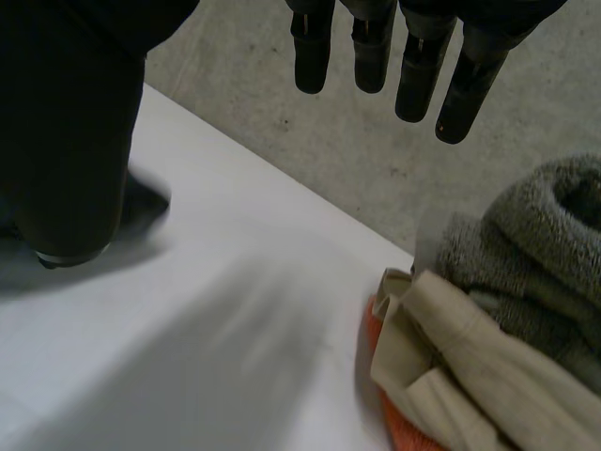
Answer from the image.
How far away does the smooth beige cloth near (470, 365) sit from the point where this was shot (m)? Around 0.199 m.
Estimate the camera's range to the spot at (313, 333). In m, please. Its depth is about 0.294 m.
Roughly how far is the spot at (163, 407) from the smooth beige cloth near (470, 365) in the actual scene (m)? The distance is about 0.160 m.
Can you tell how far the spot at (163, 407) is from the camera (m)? 0.178 m from the camera.
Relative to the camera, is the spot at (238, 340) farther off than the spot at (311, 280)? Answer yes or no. No
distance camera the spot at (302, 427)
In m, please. The depth is 0.212 m.
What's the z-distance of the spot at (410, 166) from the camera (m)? 0.613 m, roughly.
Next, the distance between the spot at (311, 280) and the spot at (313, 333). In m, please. Close to 0.078 m.
